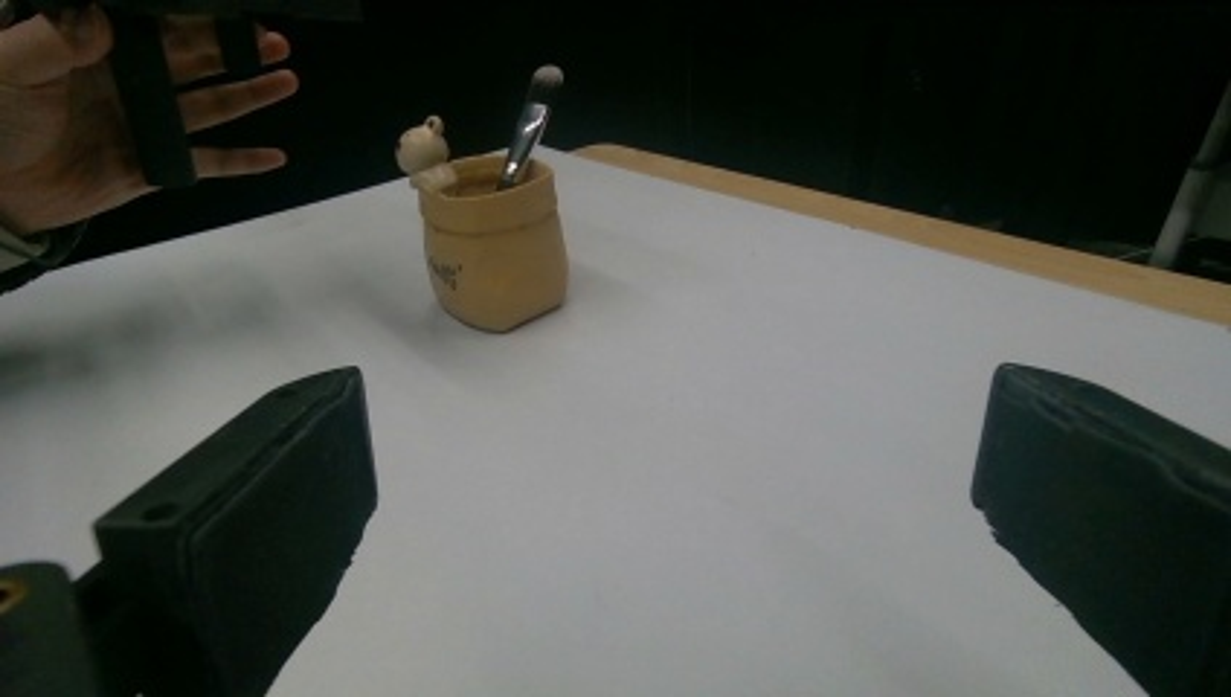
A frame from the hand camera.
(1) In camera terms, the target is the brush at 550,79: what left/right, up/down and forward/back move should the cup at 495,236 make to get there?
Solution: Right 25 mm, up 91 mm, forward 26 mm.
(2) Would you say the cup is narrower than 180 mm? Yes or no?
Solution: Yes.
